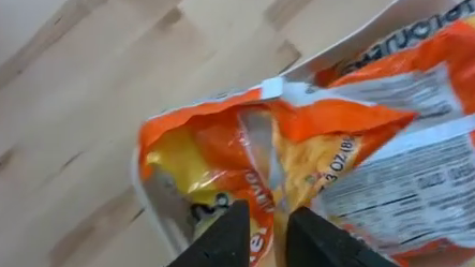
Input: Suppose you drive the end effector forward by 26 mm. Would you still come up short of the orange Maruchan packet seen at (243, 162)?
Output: no
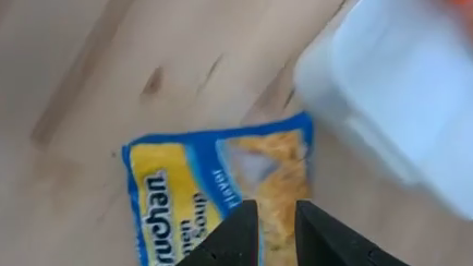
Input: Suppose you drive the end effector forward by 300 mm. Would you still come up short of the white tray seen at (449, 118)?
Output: no
